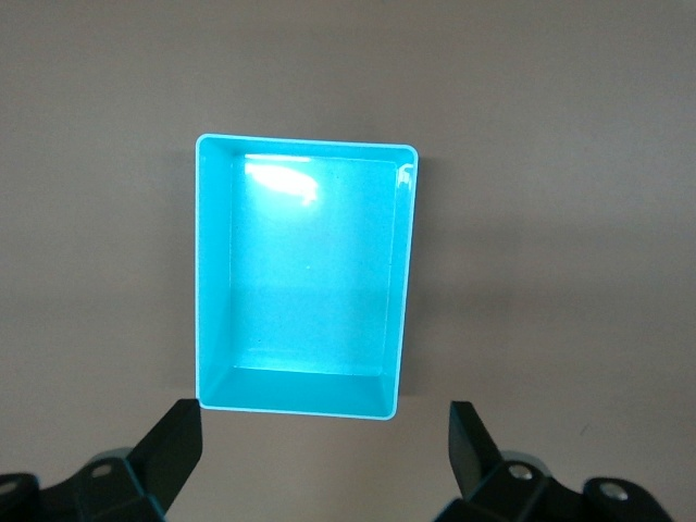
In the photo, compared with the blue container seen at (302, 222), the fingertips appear lower.
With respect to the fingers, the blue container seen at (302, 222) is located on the left.
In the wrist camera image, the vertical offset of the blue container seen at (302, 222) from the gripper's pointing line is 8 centimeters up.
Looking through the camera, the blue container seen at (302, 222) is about 57 centimeters away.
